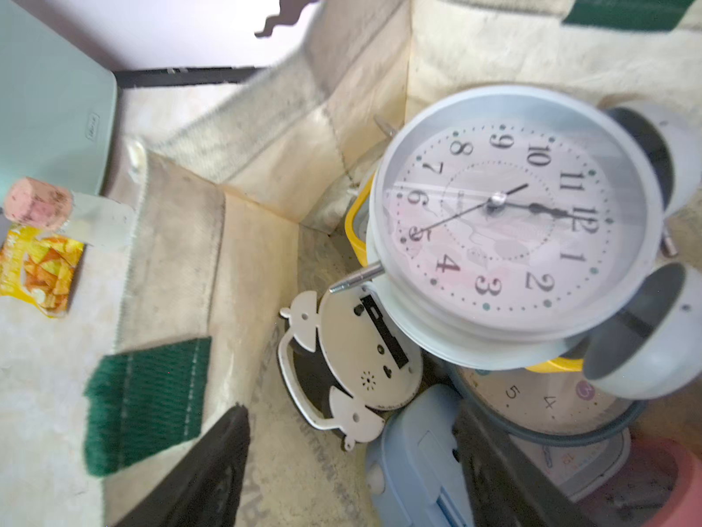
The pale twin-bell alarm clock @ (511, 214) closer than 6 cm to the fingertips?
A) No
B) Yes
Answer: A
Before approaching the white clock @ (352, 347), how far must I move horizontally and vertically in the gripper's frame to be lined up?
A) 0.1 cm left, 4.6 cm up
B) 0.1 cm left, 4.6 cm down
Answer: B
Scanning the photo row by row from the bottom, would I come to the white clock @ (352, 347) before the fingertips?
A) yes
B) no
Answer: B
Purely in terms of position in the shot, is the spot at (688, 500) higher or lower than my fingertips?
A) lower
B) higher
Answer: A
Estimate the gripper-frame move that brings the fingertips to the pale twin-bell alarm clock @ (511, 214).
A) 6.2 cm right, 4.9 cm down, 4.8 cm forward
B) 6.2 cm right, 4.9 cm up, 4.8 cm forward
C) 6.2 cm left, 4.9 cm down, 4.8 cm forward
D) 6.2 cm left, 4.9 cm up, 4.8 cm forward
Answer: B
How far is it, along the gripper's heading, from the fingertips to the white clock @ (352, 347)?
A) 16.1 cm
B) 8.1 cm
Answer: B
